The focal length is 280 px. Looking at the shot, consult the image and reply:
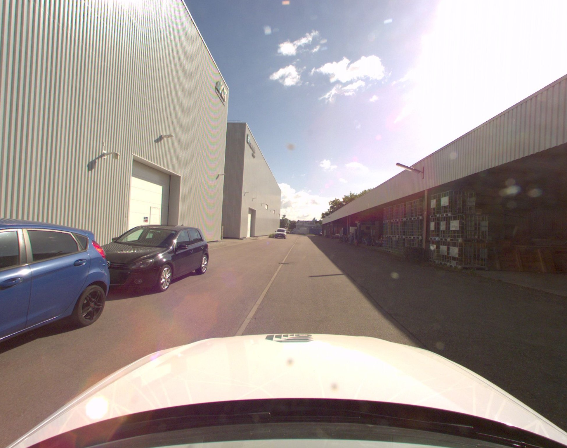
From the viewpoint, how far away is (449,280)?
918cm

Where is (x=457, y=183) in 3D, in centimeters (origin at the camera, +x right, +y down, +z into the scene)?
(1263, -286, 2049)

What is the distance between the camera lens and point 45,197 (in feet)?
27.8

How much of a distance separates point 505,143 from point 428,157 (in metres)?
5.94

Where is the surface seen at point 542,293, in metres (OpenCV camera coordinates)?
(6.68, 1.78, 7.25)

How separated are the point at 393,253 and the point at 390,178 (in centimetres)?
575

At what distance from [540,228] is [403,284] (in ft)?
84.4

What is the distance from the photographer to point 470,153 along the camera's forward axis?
448 inches

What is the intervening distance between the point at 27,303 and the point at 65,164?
7809mm

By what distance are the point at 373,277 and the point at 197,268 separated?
5.69m

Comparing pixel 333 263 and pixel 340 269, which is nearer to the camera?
pixel 340 269

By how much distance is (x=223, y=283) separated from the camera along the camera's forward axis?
7753 mm

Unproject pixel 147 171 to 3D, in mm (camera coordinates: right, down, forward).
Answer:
(-7210, -2755, 15091)

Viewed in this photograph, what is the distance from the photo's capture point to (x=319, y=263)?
13.2 meters

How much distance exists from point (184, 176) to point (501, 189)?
72.7 ft

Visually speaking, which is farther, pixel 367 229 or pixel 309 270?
pixel 367 229

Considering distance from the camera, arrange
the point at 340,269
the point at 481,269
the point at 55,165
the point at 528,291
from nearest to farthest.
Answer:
the point at 528,291 → the point at 55,165 → the point at 340,269 → the point at 481,269

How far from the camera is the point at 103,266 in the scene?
4.41 metres

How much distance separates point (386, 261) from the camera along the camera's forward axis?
50.1ft

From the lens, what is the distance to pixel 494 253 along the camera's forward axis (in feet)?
40.0

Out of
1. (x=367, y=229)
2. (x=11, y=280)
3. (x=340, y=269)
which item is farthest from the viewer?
(x=367, y=229)

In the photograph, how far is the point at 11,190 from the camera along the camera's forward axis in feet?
24.5
